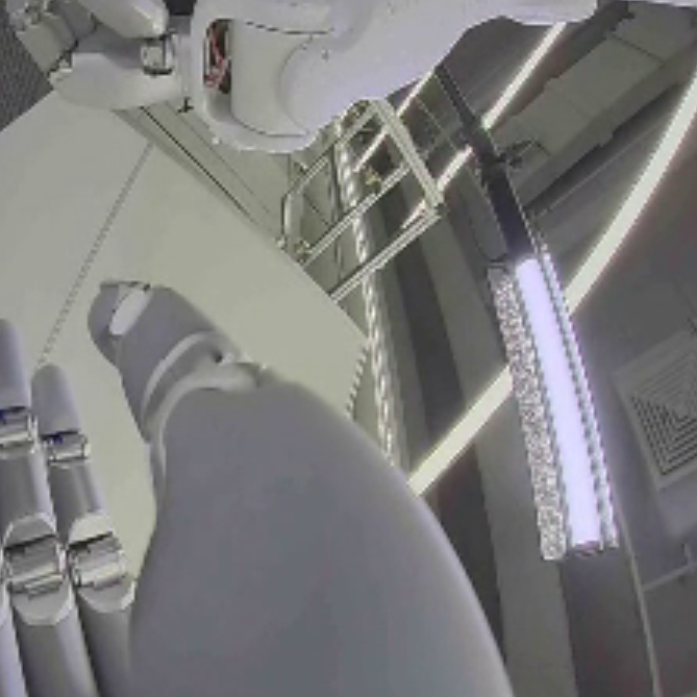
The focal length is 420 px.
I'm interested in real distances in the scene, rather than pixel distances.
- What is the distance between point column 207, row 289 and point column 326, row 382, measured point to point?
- 0.4 meters.
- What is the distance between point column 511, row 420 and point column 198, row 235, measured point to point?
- 1.9 meters.
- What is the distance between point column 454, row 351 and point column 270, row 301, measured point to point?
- 1.7 meters.
